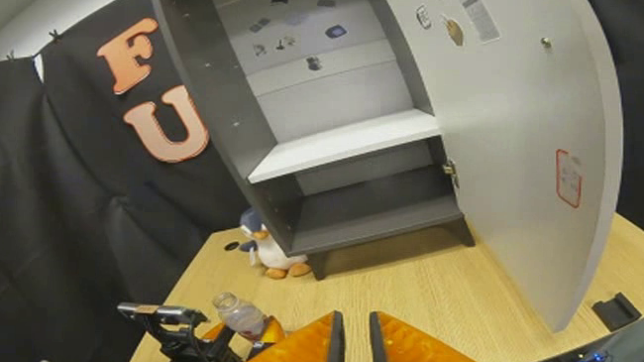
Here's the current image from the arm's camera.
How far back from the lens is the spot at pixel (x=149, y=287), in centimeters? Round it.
Approximately 107 cm.
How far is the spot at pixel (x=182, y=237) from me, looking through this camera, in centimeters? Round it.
Approximately 110 cm.
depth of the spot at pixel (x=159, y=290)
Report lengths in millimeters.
Approximately 1098 mm.
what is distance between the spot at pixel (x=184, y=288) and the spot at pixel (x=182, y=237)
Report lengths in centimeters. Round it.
Approximately 30 cm.
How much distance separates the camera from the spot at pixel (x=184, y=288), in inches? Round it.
Approximately 34 in.
